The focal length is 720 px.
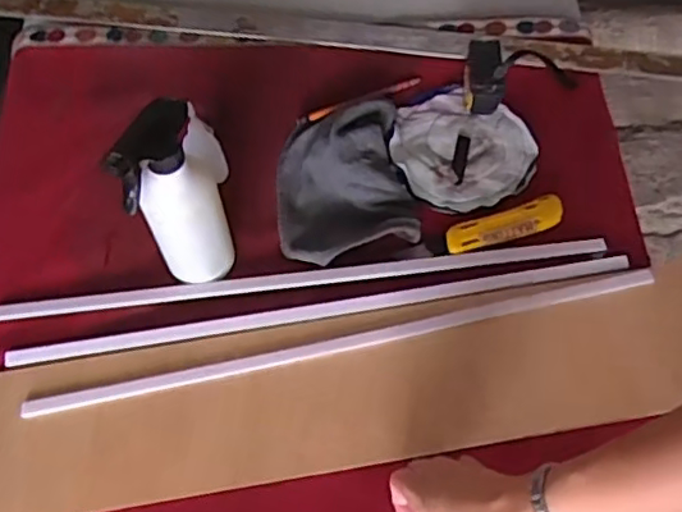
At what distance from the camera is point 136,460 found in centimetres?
64.7

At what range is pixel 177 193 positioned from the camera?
603 mm

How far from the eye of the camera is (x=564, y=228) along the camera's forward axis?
2.443ft

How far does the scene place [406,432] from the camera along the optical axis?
651 mm

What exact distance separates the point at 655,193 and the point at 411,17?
983mm

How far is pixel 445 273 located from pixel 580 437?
7.85 inches

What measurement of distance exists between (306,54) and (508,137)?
0.876ft

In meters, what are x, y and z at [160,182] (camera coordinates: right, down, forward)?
(-0.150, -0.061, 0.598)

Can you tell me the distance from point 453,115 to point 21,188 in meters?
0.48

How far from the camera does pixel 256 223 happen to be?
76.6 cm

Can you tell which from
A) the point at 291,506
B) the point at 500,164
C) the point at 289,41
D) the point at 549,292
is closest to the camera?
the point at 291,506

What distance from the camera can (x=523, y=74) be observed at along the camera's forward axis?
82.7 cm

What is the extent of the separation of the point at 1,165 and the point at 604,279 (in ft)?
2.11

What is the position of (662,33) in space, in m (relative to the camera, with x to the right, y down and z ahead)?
(0.814, -0.563, 1.827)

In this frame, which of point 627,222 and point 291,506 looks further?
point 627,222

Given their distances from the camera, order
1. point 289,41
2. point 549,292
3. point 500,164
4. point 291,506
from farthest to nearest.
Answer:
point 289,41 → point 500,164 → point 549,292 → point 291,506

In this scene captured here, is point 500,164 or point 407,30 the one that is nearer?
point 500,164

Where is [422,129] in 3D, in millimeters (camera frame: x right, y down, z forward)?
(92, -142, 811)

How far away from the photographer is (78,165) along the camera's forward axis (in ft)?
2.65

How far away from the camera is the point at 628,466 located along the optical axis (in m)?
0.45

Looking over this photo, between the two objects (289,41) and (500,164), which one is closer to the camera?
(500,164)

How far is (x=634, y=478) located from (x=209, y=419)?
0.37m

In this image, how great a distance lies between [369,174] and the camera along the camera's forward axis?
755 millimetres
